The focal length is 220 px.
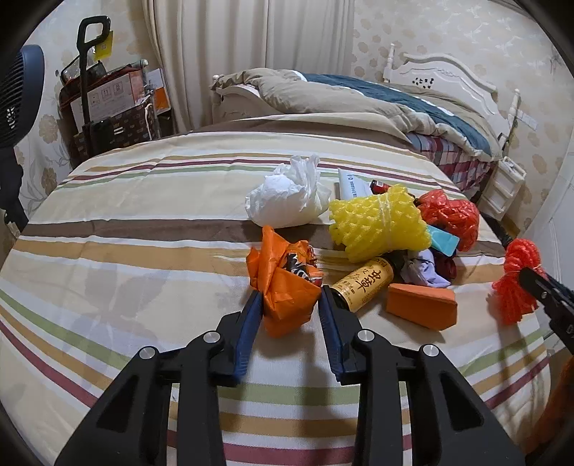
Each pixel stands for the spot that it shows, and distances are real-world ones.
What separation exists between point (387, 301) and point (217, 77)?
1.766 m

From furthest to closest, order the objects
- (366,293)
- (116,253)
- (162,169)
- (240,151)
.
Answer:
(240,151), (162,169), (116,253), (366,293)

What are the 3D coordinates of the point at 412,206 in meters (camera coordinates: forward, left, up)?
(0.131, -0.084, 0.023)

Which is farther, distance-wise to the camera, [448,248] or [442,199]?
[442,199]

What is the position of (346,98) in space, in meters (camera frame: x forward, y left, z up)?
(0.481, -0.153, 0.378)

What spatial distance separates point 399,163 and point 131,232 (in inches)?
15.34

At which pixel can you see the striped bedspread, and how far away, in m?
[143,229], 0.186 m

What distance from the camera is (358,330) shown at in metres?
0.083

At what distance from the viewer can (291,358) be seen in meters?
0.120

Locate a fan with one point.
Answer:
[18, 96]

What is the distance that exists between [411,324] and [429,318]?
0.015m

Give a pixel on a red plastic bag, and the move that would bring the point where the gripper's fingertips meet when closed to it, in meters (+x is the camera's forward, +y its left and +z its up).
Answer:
(452, 214), offset (0.027, -0.148, 0.058)

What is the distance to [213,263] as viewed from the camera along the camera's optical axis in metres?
0.166

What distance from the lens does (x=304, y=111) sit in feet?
1.688

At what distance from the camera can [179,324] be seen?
0.128m

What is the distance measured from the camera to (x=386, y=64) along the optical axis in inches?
70.23

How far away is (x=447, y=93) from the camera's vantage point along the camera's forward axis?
136.6cm

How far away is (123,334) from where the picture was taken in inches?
4.51

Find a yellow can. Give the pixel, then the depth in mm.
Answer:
(362, 283), 134 mm

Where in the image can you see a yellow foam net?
(377, 225)

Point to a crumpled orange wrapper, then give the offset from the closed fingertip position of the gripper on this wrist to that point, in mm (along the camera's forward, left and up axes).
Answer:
[283,286], offset (-16, 3, 11)

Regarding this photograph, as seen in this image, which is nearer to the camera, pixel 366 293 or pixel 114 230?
pixel 366 293

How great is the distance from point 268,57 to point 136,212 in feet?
6.474
